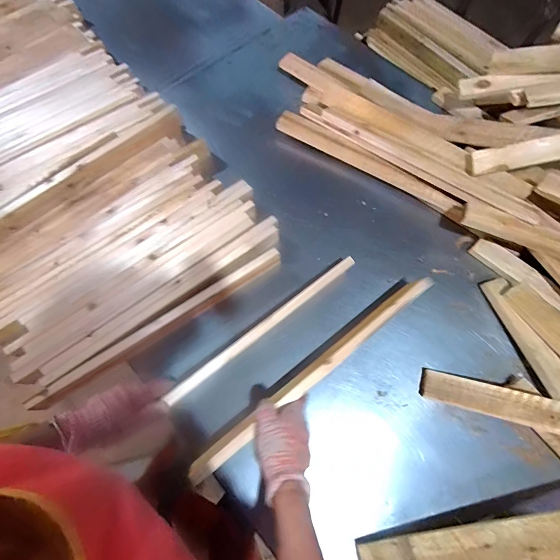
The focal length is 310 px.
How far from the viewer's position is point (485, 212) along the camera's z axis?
606mm

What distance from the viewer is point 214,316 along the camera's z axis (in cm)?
61.0

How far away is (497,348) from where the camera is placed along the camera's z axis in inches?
24.71

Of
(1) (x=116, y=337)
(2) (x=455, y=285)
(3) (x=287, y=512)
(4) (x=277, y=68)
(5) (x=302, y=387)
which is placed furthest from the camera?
(4) (x=277, y=68)

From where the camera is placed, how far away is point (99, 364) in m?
0.538

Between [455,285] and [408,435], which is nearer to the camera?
[408,435]

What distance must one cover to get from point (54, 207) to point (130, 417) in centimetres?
46.0

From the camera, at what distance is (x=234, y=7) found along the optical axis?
975 mm

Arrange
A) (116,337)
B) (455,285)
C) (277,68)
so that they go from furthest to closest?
1. (277,68)
2. (455,285)
3. (116,337)

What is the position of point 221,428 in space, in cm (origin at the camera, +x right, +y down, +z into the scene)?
(-10.0, 25.6, 54.2)

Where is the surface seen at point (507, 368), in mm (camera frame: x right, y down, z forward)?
(440, 171, 609)

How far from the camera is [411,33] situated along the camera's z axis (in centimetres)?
112.6

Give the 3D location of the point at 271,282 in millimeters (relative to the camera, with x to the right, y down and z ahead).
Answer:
(-18, 6, 656)

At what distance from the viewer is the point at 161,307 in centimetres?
57.6

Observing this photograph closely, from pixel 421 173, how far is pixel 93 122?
761 mm

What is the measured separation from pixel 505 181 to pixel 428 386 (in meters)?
0.454

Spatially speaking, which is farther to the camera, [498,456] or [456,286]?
[456,286]

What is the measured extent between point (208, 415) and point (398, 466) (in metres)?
0.343

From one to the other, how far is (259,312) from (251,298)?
0.109ft

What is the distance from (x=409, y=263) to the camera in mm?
687

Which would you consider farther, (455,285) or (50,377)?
(455,285)

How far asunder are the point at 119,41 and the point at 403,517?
1.366 meters

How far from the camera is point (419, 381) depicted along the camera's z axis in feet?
1.937
